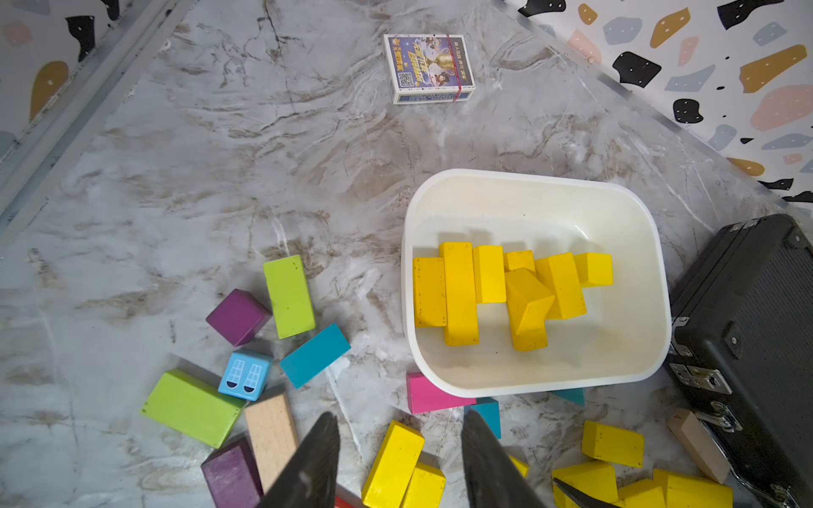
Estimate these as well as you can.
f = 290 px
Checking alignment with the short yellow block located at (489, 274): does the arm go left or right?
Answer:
The short yellow block located at (489, 274)? right.
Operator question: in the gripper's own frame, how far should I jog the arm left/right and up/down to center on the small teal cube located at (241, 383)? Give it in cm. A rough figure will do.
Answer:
Move 12 cm left and 8 cm down.
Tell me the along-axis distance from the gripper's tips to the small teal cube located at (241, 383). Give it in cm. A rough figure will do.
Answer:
I'd say 9 cm.
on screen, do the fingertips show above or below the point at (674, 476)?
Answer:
In the image, the fingertips are above the point at (674, 476).
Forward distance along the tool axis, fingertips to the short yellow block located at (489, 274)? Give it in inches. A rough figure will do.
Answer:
About 6 in.
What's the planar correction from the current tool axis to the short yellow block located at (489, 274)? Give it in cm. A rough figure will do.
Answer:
Go 8 cm right and 3 cm down.
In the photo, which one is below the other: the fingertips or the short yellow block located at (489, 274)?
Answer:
In the photo, the fingertips are below the short yellow block located at (489, 274).
